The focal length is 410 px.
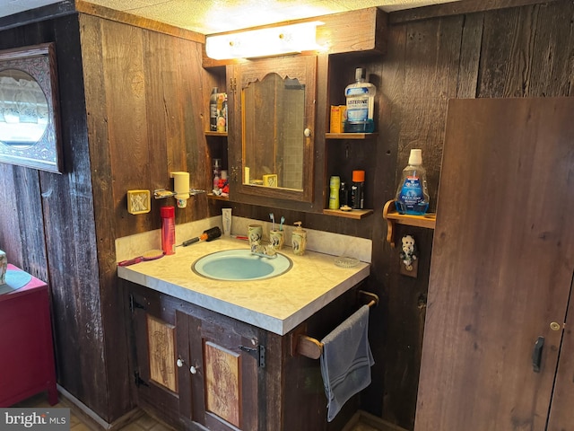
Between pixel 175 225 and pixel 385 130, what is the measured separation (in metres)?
1.14

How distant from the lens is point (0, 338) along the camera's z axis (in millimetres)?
1936

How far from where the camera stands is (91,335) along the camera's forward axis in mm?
1928

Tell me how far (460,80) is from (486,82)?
93 mm

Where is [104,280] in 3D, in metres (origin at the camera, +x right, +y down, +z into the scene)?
(-0.81, 0.29, 1.83)

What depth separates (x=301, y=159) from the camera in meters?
1.86

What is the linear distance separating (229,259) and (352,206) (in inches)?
25.9

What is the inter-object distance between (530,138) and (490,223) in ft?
0.85

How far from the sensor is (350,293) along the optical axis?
1.82m

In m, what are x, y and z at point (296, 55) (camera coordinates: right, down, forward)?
(0.04, -0.69, 1.78)

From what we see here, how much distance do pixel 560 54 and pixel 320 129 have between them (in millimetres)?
886

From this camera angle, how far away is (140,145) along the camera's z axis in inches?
73.9

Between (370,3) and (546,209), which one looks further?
(370,3)

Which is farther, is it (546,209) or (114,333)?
(114,333)

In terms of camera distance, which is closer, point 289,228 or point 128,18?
point 128,18

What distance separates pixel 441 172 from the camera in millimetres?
1281

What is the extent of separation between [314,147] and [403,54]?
0.52 m

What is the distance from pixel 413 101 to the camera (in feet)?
5.55

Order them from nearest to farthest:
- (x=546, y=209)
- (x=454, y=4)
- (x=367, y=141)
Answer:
(x=546, y=209) → (x=454, y=4) → (x=367, y=141)

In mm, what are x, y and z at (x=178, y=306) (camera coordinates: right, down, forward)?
(-455, 380, 1715)

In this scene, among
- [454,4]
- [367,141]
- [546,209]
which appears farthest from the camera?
[367,141]

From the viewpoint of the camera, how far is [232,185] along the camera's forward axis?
2.11m

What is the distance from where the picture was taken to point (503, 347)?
4.17 feet
